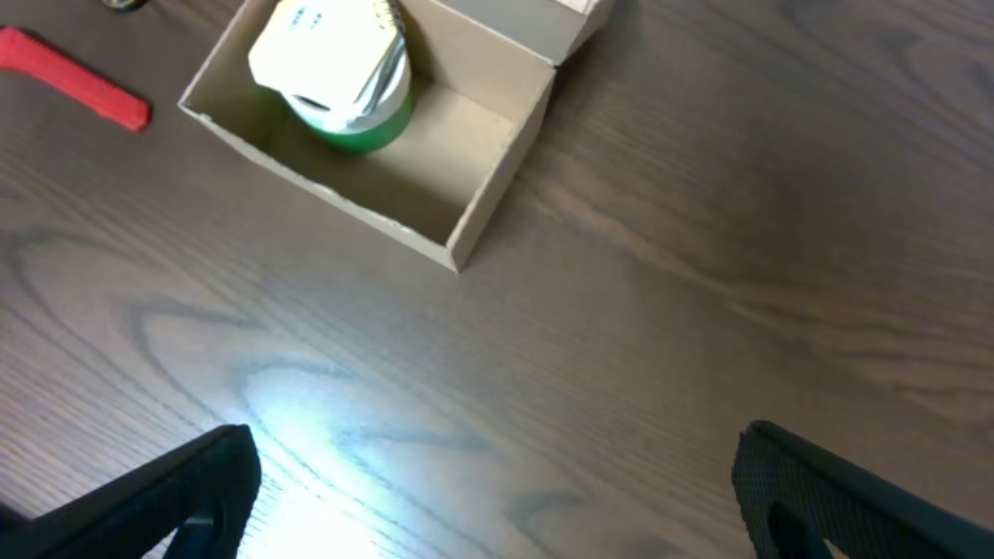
- Depth estimate for the box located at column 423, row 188, please.
(1) 14.1 cm (2) 40.0 cm (3) 67.3 cm (4) 23.7 cm
- 2
- Should the TCP slide left or right to align with the box?
(1) left (2) right
- 1
